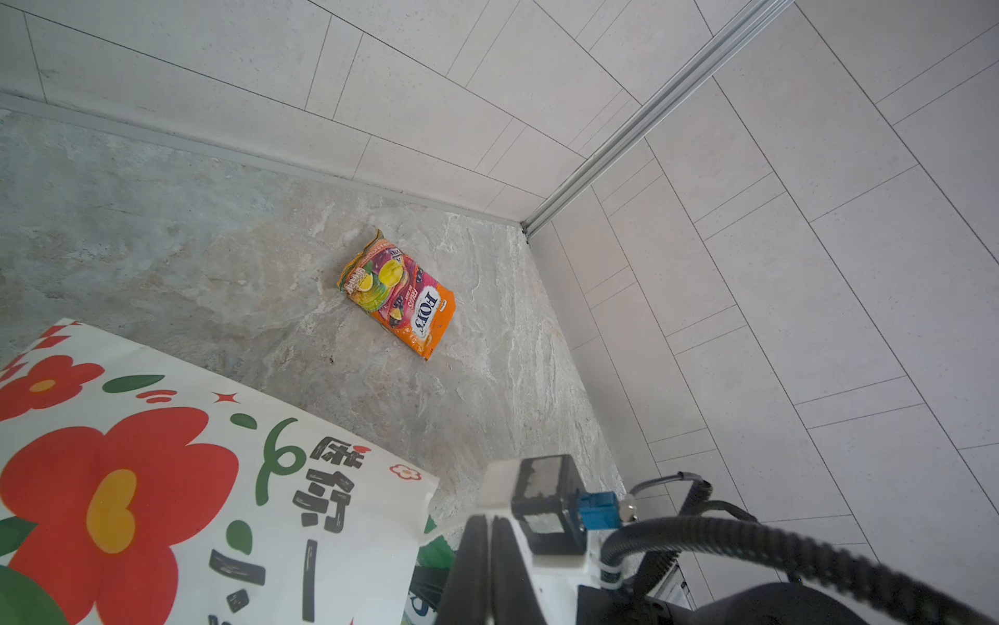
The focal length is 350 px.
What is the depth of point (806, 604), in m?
0.145
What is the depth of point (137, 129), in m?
0.395
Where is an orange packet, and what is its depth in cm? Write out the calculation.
Location: (383, 278)
Edge pixels: (356, 256), (444, 332)
Apparent size = √((444 − 356)² + (332 − 256)²) = 116 px
Physical size ≈ 16.5 cm
Distance from the camera = focal length × physical size / apparent size = 350 × 16.5 / 116 = 49.8 cm
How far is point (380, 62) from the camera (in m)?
0.450
